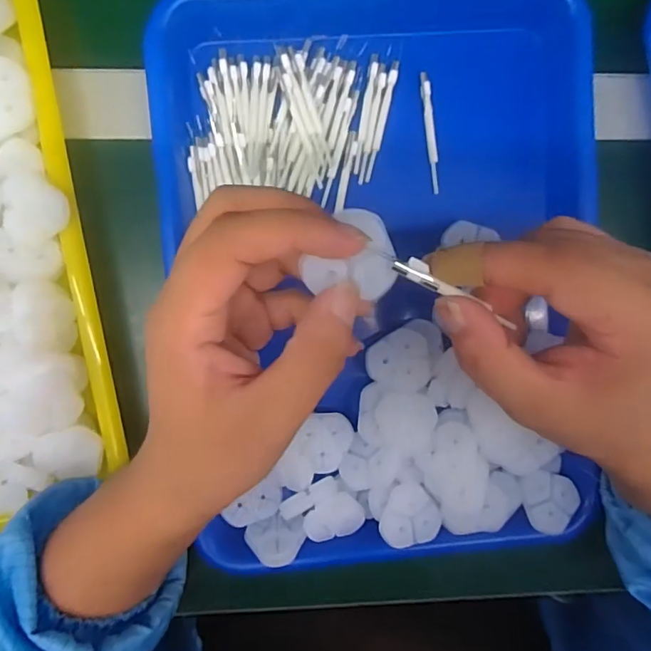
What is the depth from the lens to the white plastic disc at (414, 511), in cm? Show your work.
Opposite edges: (407, 481), (407, 548)
Real span across the line of sight ≈ 3.9 cm
Apparent span = 548 − 481 = 67 px
Focal length ≈ 520 px
Depth = focal length × real span ÷ apparent span = 520 × 3.9 ÷ 67 = 30.3 cm
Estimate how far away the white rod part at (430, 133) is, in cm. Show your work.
Opposite edges: (424, 72), (436, 194)
Real span across the line of sight ≈ 7.4 cm
Apparent span = √((436 − 424)² + (194 − 72)²) = 123 px
Depth = focal length × real span ÷ apparent span = 520 × 7.4 ÷ 123 = 31.3 cm
